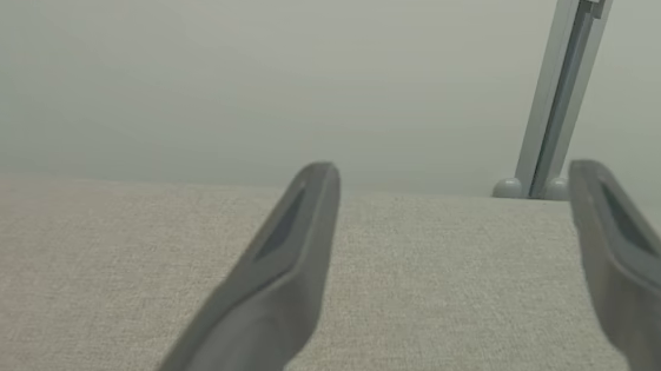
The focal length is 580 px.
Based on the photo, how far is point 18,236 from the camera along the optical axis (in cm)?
36.6

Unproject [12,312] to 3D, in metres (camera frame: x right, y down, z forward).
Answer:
(-0.142, 0.057, 0.304)

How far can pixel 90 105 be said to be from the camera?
676 mm

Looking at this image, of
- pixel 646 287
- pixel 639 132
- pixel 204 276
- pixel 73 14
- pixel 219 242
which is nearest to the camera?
pixel 646 287

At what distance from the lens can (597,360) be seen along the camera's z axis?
27.6cm

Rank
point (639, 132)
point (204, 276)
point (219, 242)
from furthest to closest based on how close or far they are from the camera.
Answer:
point (639, 132) → point (219, 242) → point (204, 276)

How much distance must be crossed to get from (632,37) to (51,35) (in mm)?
644

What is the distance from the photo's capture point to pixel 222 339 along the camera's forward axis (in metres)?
0.076

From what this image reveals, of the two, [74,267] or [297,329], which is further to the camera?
[74,267]

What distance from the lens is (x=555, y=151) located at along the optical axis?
2.384 ft

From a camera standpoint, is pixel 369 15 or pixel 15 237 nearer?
pixel 15 237

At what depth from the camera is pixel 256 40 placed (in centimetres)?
64.5

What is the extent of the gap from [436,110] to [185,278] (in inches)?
17.07

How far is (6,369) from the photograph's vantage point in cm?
27.2

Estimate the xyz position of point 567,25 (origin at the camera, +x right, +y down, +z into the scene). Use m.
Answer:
(0.279, -0.191, 0.641)

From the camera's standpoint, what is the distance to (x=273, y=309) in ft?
0.268

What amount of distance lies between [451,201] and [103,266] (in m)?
0.234

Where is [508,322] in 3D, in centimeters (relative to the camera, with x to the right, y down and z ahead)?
(9.3, 7.3, 30.0)

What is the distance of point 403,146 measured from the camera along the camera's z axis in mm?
711

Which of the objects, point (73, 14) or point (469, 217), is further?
point (73, 14)

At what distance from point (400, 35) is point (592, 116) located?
0.279 meters

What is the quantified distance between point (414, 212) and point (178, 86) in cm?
35.8
